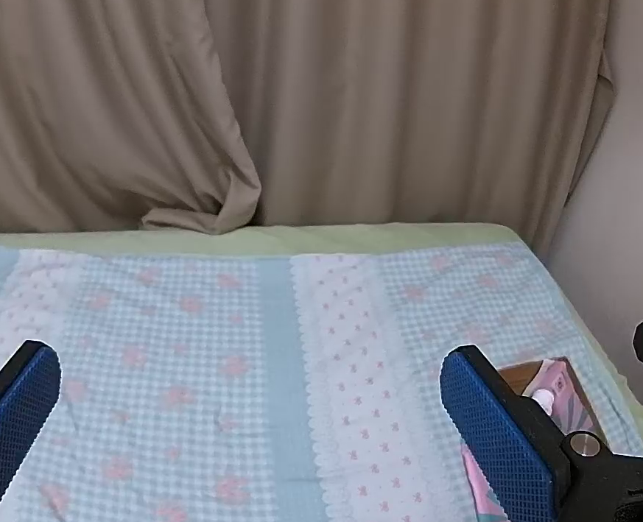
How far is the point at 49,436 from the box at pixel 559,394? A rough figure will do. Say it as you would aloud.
eighty centimetres
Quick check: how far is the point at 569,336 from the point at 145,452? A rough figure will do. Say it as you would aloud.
eighty centimetres
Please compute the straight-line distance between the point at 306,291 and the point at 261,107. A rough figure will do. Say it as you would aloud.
forty-one centimetres
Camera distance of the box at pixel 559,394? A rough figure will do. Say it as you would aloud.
sixty-four centimetres
